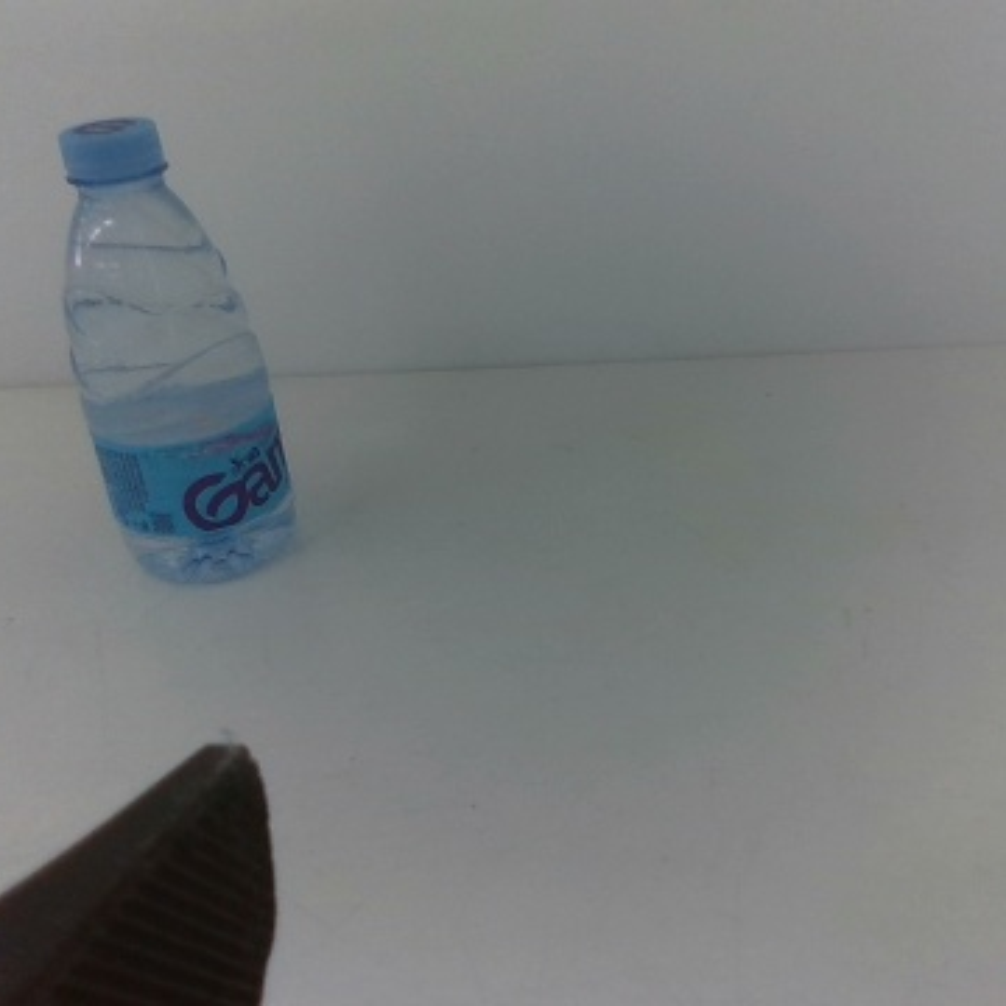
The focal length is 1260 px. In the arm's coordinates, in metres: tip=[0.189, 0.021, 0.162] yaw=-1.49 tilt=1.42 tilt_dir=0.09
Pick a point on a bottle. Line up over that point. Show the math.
Bottle: pixel (169, 359)
Where the gripper would land: below the image
Error right in the image ≈ -0.157 m
Error up in the image ≈ 0.322 m
Image right, in the arm's axes = (cos(yaw), sin(yaw)) = (cos(-1.49), sin(-1.49)) = (0.081, -0.997)
Image up, in the arm's axes = (-sin(yaw), cos(yaw)) = (0.997, 0.081)
Move = error right * image right + error up * image up = -0.157 * (0.081, -0.997) + 0.322 * (0.997, 0.081) = (0.308, 0.183) m
New position = tip + move = (0.189, 0.021) + (0.308, 0.183) = (0.497, 0.204) m
Length of the move = sqrt(0.308^2 + 0.183^2) = 0.358 m
Lined up already (within 0.02 m)? 0.358 >= 0.02, so no
